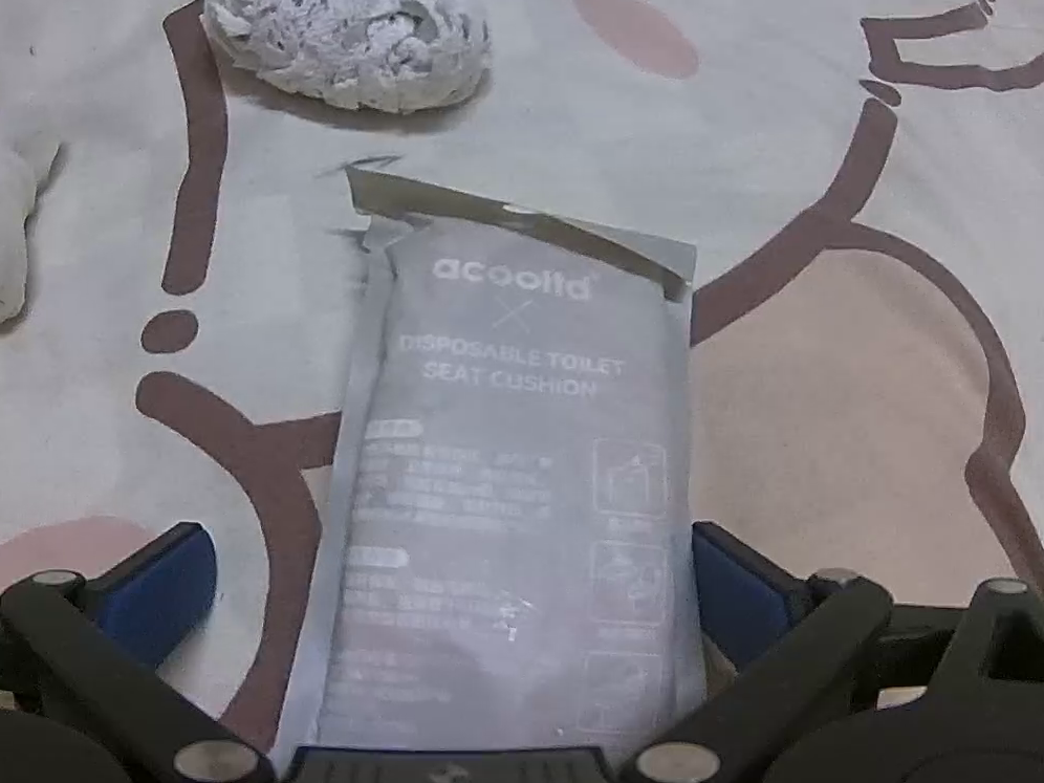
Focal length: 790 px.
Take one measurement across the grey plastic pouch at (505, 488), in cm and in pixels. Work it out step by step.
Real size ≈ 7.0 cm
Opposite edges: (334, 467), (688, 512)
Size in the image = √((688 - 334)² + (512 - 467)²) = 357 px
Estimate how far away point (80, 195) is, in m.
0.199
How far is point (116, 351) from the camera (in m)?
0.175
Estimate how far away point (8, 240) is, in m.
0.172
